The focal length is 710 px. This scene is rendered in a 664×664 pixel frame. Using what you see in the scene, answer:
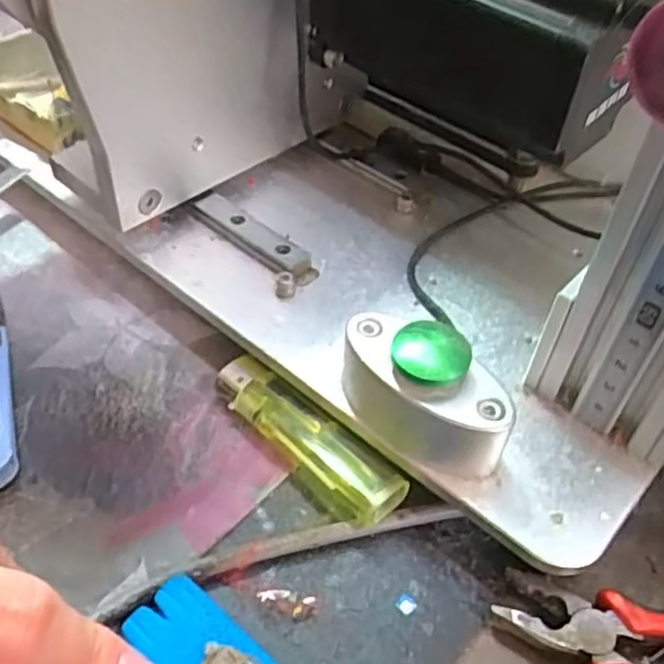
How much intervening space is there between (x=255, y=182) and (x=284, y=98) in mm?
39

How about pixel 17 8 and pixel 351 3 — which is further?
pixel 351 3

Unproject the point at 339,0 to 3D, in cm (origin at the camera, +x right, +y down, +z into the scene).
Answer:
(0.3, -12.4, 26.7)

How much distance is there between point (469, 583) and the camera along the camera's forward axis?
0.698 feet

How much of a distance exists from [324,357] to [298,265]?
0.041 meters

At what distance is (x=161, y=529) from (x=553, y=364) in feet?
0.441

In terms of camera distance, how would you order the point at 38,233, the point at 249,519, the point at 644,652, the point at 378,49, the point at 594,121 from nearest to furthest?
the point at 644,652 → the point at 249,519 → the point at 594,121 → the point at 378,49 → the point at 38,233

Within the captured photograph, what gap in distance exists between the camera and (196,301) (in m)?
0.260

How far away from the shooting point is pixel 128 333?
27.5 cm

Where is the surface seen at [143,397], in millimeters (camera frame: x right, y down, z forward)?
(-67, 23, 255)

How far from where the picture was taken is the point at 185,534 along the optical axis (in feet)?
0.719

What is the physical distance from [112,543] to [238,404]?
59 mm

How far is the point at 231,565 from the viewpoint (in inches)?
8.28

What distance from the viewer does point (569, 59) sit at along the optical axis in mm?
218

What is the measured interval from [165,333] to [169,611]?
113mm

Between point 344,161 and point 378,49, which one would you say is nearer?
point 378,49

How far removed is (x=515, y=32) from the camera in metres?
0.227

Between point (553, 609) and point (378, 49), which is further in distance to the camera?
point (378, 49)

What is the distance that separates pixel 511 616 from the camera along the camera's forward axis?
0.200m

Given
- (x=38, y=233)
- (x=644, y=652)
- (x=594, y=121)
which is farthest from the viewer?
(x=38, y=233)

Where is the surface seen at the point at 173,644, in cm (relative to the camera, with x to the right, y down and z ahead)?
(-4.1, 8.1, 18.5)

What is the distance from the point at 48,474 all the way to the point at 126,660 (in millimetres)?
81

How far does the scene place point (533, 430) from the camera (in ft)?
0.742
